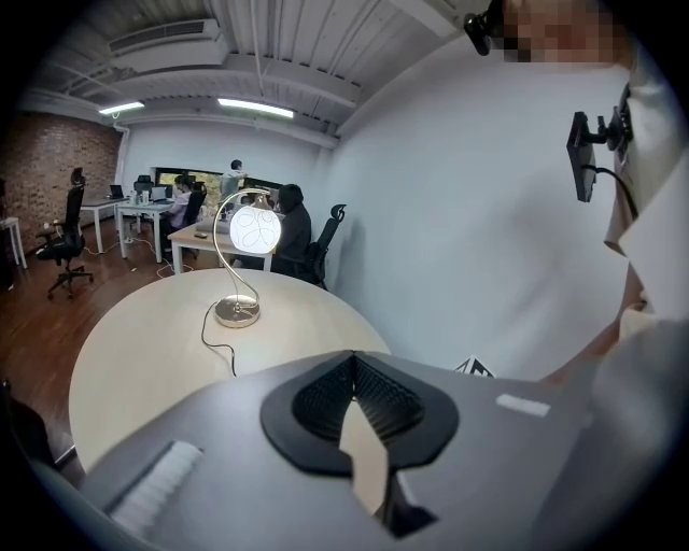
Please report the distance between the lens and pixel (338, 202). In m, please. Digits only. 2.09
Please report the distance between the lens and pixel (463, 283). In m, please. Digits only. 0.61
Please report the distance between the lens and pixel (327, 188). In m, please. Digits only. 2.68
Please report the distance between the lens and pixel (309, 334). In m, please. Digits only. 0.52
